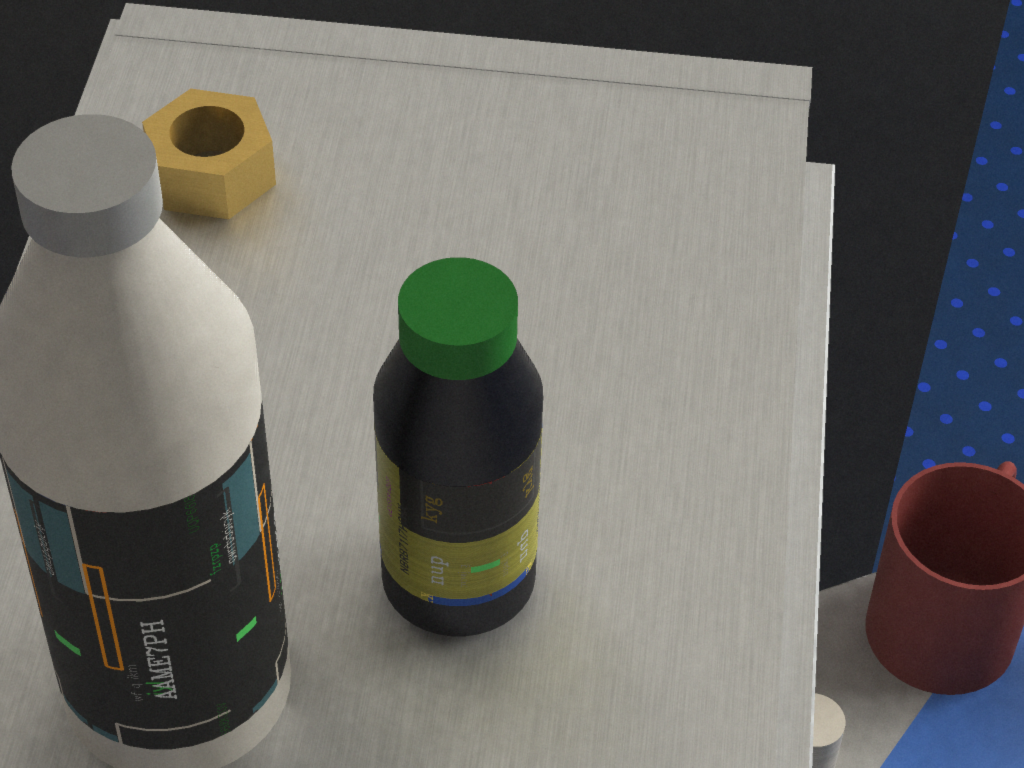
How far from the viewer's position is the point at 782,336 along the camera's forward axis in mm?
694

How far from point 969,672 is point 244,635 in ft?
2.661

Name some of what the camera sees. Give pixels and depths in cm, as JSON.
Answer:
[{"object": "nut", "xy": [211, 131], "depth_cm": 73.8}]

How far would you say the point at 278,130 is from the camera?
75.2 centimetres

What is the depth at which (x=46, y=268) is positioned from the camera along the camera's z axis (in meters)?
0.468

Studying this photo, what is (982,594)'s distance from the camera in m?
1.223

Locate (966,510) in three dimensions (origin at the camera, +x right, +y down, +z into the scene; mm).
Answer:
(272, 76, 1307)

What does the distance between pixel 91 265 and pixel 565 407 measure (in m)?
0.238

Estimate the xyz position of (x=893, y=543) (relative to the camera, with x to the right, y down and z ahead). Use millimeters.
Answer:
(218, 91, 1249)

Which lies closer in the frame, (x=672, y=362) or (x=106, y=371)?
(x=106, y=371)

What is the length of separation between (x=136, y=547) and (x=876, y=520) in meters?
1.524

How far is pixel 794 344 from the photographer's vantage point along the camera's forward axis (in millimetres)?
692

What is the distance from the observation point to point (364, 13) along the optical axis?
130.2 centimetres

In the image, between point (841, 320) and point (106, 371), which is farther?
point (841, 320)

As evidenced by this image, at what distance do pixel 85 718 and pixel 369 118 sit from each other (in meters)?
0.263

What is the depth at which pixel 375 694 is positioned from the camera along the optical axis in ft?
1.982

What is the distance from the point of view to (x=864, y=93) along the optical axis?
1.534 metres

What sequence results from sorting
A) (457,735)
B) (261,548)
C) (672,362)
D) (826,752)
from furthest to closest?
(826,752)
(672,362)
(457,735)
(261,548)
